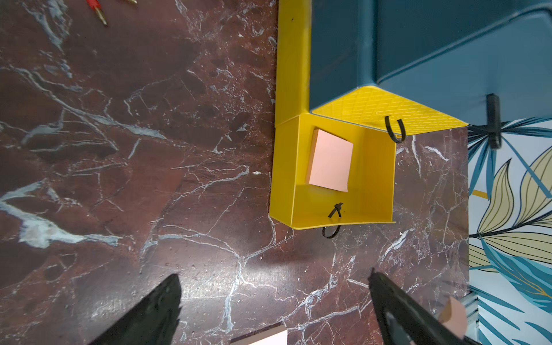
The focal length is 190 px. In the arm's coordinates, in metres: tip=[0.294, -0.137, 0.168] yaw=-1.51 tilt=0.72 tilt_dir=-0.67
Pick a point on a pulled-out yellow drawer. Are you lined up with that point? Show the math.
Pulled-out yellow drawer: pixel (283, 166)
Spot straight below the gripper: (209, 223)
Offset right in the image ≈ 0.078 m
Offset up in the image ≈ 0.062 m
Image right, in the arm's axes = (cos(yaw), sin(yaw)) = (cos(-1.51), sin(-1.51)) = (0.061, -0.998)
Image up, in the arm's axes = (-sin(yaw), cos(yaw)) = (0.998, 0.061)
Move = offset right × image right + offset up × image up = 0.078 × (0.061, -0.998) + 0.062 × (0.998, 0.061) = (0.067, -0.074) m
Goal = tip + move = (0.294, -0.137) + (0.067, -0.074) = (0.361, -0.211) m
Length of the move = √(0.067² + (-0.074)²) = 0.100 m
Lined up (within 0.02 m)? 0.100 ≥ 0.02, so no
